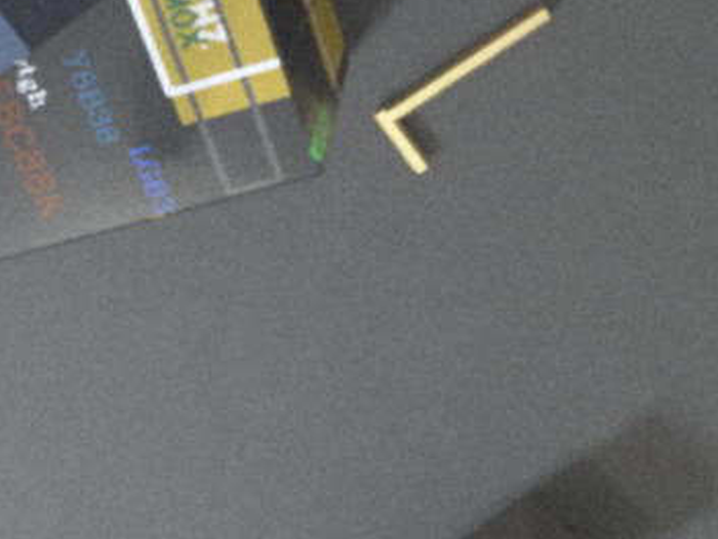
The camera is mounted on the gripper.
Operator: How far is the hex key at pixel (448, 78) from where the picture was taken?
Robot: 20.0cm.
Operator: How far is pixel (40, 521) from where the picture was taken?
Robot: 26.6cm.
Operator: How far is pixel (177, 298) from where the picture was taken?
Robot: 23.2cm.
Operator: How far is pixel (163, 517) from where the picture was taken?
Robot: 26.4cm.
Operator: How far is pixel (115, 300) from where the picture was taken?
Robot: 23.3cm.
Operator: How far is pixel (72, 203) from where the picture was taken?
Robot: 15.1cm.
